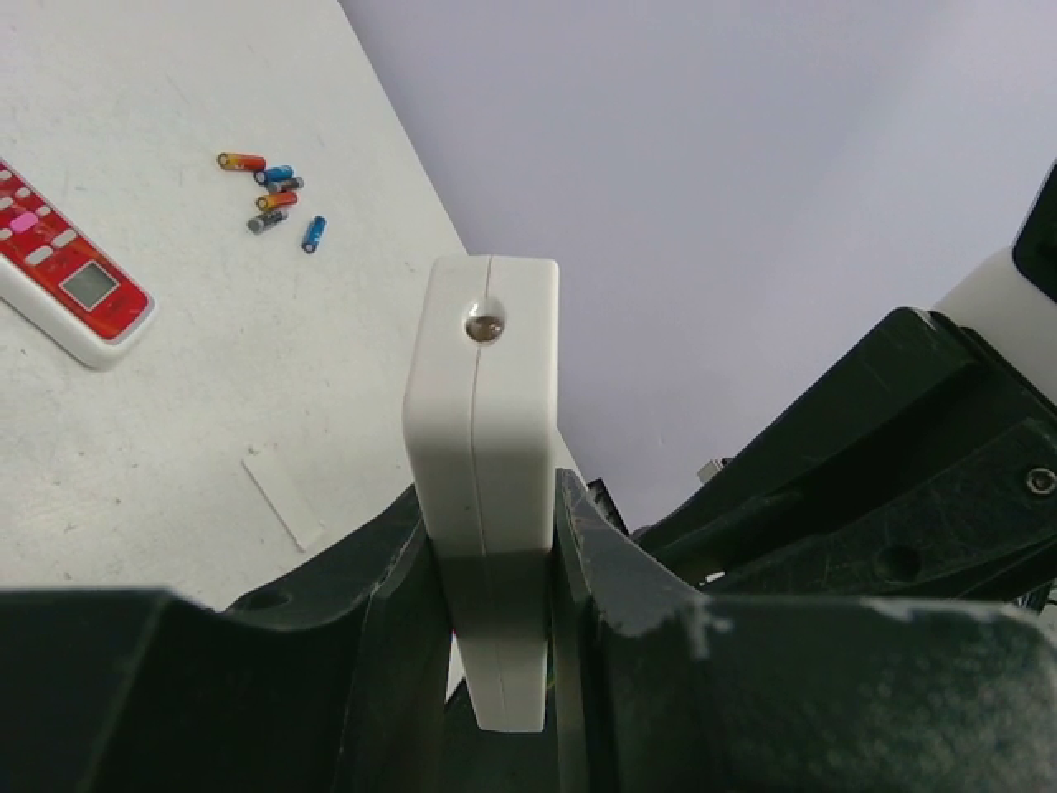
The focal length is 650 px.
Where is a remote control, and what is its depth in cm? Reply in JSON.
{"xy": [484, 380], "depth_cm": 8.1}
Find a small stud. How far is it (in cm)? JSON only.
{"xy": [481, 327], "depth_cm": 8.9}
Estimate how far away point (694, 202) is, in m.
0.769
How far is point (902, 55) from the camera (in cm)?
68.3
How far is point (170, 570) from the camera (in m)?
0.289
